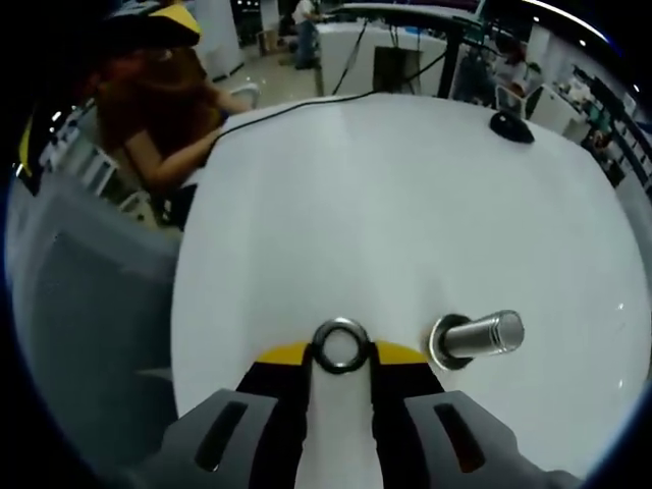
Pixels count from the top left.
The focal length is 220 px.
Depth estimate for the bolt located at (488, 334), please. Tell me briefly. Close to 6.7 centimeters.
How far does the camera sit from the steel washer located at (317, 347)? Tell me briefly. 12.2 centimeters or so.
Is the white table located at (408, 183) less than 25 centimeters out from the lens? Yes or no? Yes.
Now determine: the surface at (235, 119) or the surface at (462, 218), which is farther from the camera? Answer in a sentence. The farther one is the surface at (235, 119).
